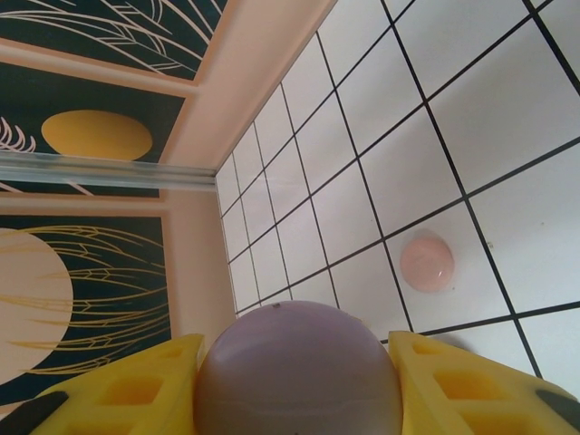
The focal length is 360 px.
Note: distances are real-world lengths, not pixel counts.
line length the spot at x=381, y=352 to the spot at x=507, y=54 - 0.29 m
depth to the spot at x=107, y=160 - 0.72 m
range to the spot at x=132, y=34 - 0.47 m
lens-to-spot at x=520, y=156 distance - 0.27 m
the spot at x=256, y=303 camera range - 0.62 m
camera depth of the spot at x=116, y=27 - 0.46 m
